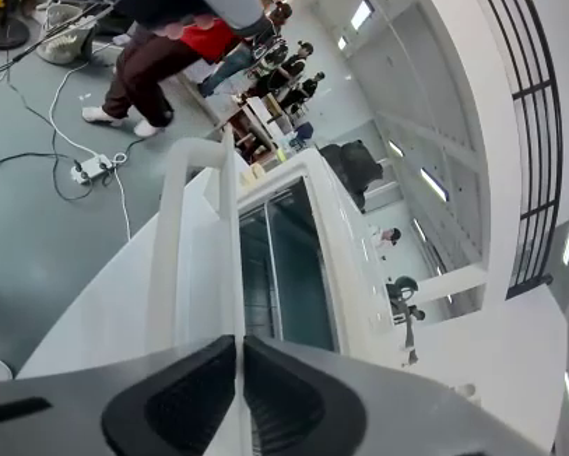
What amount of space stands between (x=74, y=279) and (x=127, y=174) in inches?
26.70

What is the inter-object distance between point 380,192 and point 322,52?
4059mm

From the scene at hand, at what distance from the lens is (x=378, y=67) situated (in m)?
3.917

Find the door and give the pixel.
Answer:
[207,244]

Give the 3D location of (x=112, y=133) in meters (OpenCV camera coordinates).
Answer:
(-1.031, -0.607, 0.958)

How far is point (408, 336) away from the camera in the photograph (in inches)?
93.75

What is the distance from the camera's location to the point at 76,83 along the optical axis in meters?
0.770

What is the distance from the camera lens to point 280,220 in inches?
11.70

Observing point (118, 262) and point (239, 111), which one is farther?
point (239, 111)

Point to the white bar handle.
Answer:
[164,244]

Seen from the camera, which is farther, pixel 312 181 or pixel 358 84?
pixel 358 84

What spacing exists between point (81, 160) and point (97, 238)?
1.478 ft

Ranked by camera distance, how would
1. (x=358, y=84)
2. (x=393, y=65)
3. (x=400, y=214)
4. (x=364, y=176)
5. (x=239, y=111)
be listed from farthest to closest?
(x=400, y=214) → (x=358, y=84) → (x=393, y=65) → (x=239, y=111) → (x=364, y=176)

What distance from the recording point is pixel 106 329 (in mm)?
194

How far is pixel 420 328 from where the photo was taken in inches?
123.74

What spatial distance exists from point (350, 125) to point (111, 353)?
654.8cm

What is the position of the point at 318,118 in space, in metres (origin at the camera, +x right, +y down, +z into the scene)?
(1.019, -3.048, 5.607)

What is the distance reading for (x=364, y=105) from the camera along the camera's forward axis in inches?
210.54

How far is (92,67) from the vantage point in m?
0.896
